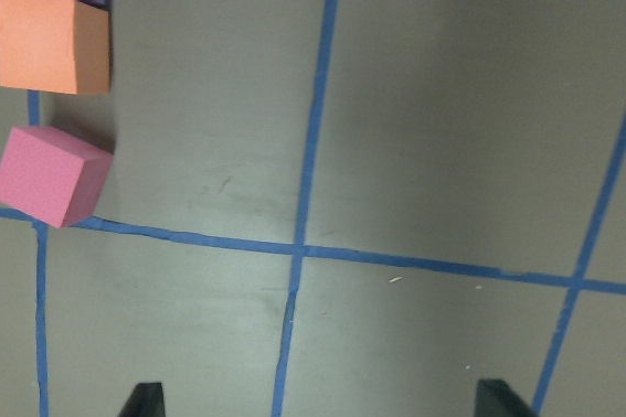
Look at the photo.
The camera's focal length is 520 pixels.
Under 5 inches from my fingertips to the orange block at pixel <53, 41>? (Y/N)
N
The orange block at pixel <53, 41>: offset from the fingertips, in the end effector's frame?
6.9 inches left / 5.8 inches up / 9.1 inches forward
